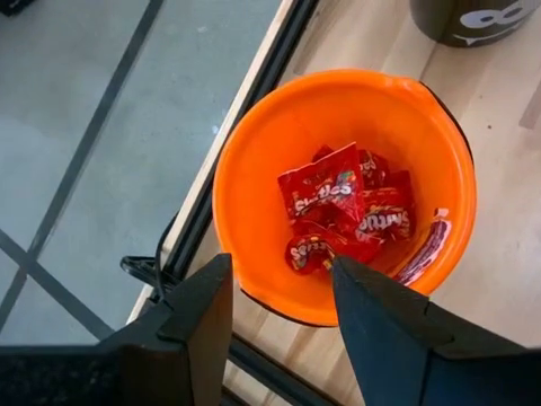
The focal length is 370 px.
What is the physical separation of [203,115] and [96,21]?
0.818 metres

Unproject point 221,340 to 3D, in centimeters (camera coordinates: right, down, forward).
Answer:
(-1.1, 3.2, 8.4)

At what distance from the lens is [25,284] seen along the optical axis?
62.12 inches

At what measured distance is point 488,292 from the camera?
1.057ft

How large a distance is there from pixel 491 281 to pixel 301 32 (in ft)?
1.022

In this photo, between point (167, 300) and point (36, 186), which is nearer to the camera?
point (167, 300)

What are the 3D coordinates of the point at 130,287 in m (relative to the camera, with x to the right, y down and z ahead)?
(-0.547, 0.327, 1.390)

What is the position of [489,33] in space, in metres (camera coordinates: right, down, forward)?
(0.189, -0.147, 0.325)

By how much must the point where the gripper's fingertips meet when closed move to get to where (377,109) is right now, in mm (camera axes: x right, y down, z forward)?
(71, -86, 154)

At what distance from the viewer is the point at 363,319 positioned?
8.5 cm

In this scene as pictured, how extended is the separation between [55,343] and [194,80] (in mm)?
1236

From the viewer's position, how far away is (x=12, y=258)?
162.6 centimetres

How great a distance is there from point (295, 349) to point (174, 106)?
1.279 m

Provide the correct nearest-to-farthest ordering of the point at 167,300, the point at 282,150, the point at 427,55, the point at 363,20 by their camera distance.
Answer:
the point at 167,300 → the point at 282,150 → the point at 427,55 → the point at 363,20

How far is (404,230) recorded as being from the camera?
0.309 m

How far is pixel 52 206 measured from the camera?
1.589m

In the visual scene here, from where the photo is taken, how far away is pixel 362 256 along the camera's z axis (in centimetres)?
30.1

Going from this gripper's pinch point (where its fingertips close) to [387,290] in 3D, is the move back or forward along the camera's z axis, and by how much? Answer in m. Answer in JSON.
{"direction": "back", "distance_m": 0.028}

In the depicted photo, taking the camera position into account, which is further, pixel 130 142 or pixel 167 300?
pixel 130 142

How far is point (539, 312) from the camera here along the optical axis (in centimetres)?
31.0

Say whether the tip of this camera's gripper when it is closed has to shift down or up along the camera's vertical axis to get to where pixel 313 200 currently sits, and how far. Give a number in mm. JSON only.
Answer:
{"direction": "up", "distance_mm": 22}

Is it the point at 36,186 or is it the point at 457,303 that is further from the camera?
the point at 36,186

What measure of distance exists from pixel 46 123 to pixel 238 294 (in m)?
1.727

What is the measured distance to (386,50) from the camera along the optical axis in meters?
0.377

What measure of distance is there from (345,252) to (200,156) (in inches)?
45.14

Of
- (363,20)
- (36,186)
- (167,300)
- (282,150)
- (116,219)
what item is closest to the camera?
(167,300)

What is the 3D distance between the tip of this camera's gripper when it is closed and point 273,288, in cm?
14.4
